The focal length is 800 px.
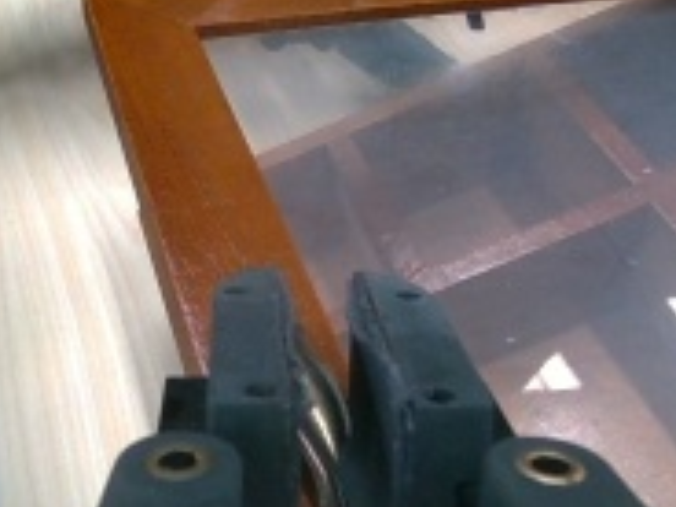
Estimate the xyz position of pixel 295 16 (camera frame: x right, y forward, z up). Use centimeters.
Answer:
(-1.3, 23.3, 6.8)

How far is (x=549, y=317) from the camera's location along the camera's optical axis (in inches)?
7.20

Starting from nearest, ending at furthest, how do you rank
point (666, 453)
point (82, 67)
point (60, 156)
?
point (666, 453) → point (60, 156) → point (82, 67)

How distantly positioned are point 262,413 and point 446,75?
0.17 meters

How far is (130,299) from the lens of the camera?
0.29 metres

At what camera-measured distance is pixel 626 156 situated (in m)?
0.22

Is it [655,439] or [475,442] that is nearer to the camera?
[475,442]

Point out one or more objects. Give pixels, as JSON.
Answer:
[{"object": "glass", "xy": [641, 218]}]

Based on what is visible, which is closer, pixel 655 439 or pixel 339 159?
pixel 655 439

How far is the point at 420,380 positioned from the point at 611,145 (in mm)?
161

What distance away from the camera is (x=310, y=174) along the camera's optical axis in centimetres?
19.8

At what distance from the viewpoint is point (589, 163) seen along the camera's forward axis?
218 mm

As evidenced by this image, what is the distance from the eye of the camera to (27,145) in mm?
352

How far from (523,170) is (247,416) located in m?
0.15

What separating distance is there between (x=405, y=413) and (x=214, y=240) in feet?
0.31

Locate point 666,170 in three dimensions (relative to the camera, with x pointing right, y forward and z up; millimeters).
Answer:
(84, 220, 21)

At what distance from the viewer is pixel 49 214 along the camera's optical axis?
0.32 m

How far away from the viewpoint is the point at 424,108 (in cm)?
22.2
